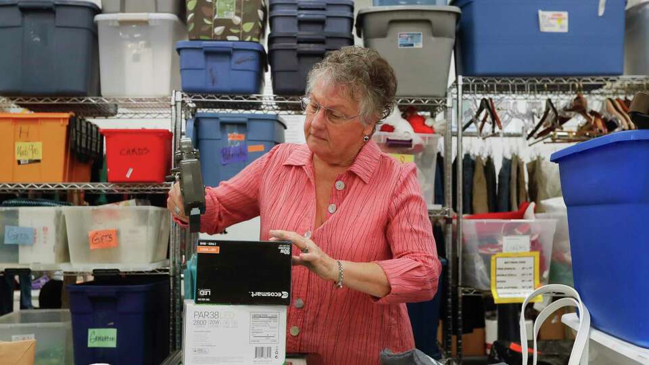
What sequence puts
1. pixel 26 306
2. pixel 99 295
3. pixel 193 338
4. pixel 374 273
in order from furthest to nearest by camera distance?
1. pixel 26 306
2. pixel 99 295
3. pixel 374 273
4. pixel 193 338

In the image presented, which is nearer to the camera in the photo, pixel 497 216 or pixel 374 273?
pixel 374 273

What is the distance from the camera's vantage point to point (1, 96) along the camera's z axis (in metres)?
2.49

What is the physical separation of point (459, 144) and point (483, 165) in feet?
1.25

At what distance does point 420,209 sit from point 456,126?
1.37 m

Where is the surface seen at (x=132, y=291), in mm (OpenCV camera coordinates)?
(-883, 501, 2193)

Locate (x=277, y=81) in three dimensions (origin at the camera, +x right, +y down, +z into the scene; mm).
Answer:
(-241, -518, 2451)

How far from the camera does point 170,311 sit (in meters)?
2.38

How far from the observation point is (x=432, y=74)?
2.42 m

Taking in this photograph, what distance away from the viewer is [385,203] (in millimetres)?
1379

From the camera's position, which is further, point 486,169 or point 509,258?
point 486,169

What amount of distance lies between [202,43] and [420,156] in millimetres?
1244

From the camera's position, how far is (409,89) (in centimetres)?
243

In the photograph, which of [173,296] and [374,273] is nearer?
[374,273]

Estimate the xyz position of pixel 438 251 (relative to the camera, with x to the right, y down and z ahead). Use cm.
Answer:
(61, 37, 255)

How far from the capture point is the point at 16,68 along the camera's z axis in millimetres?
2402

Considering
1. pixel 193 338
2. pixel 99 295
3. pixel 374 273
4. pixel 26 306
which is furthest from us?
pixel 26 306

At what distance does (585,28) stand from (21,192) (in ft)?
10.3

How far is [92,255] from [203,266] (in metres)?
1.57

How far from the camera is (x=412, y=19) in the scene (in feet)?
7.90

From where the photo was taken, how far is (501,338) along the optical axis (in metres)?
2.44

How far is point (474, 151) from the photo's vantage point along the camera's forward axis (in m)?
3.21

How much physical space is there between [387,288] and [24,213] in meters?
1.93
